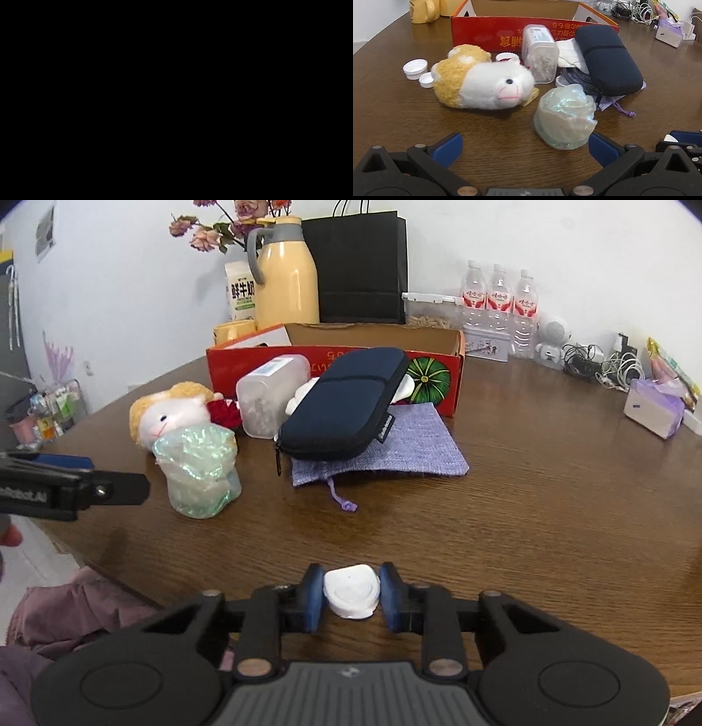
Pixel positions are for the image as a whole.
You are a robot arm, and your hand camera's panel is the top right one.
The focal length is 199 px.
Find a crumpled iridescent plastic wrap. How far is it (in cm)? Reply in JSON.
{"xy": [564, 117], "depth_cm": 17.0}
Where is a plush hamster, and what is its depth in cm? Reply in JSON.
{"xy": [482, 80], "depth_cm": 20.2}
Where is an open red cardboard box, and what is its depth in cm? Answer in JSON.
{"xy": [485, 32], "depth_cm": 33.9}
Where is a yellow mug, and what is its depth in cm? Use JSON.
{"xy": [424, 7], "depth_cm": 48.4}
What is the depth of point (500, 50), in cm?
36.6
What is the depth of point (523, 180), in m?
0.166
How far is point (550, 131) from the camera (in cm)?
18.7
